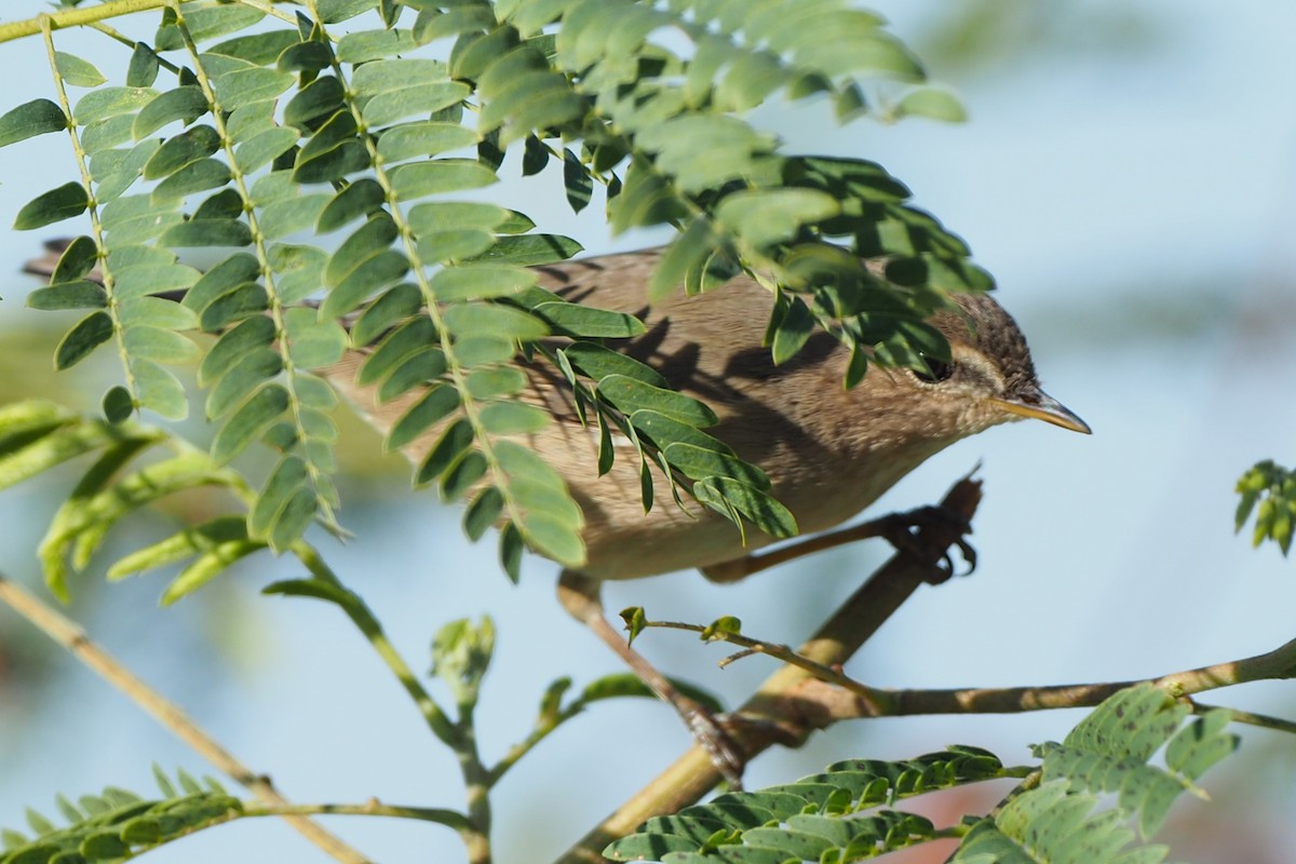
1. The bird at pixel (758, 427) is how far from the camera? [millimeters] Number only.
215
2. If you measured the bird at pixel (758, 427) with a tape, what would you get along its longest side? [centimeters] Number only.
11.0
